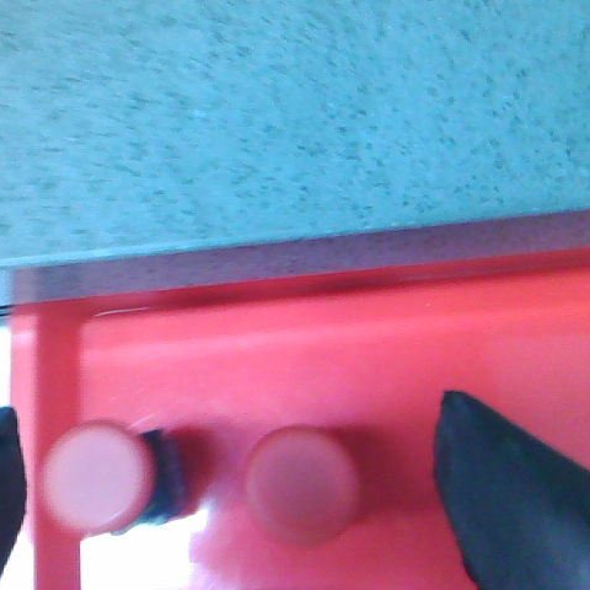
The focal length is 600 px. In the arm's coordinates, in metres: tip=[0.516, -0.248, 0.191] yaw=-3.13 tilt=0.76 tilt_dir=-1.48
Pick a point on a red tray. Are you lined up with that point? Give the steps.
Red tray: pixel (354, 353)
Going straight down, the gripper lands at: (258, 483)
Error right in the picture ≈ 0.043 m
Error up in the picture ≈ 0.062 m
Picture right, in the arm's axes = (cos(yaw), sin(yaw)) = (cos(-3.13), sin(-3.13)) = (-1.000, -0.012)
Picture up, in the arm's axes = (-sin(yaw), cos(yaw)) = (0.012, -1.000)
Move = error right × picture right + error up × picture up = 0.043 × (-1.000, -0.012) + 0.062 × (0.012, -1.000) = (-0.042, -0.063) m
New position = tip + move = (0.516, -0.248) + (-0.042, -0.063) = (0.474, -0.311) m
Length of the move = √((-0.042)² + (-0.063)²) = 0.076 m
Lined up (within 0.02 m)? 0.076 ≥ 0.02, so no
